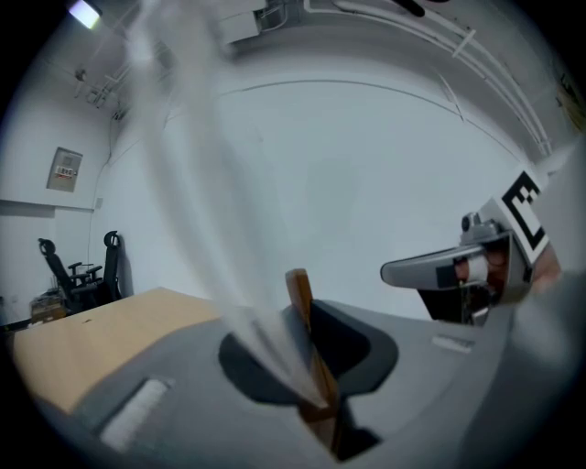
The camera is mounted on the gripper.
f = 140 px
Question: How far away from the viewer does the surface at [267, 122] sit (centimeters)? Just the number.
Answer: 65.3

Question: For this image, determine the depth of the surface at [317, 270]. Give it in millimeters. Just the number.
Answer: 619

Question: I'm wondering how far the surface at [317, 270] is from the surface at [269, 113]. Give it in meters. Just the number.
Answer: 0.913

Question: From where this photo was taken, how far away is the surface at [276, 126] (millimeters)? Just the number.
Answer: 648

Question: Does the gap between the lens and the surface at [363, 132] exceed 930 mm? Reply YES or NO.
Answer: NO.

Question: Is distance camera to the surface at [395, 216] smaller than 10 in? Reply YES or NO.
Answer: NO.

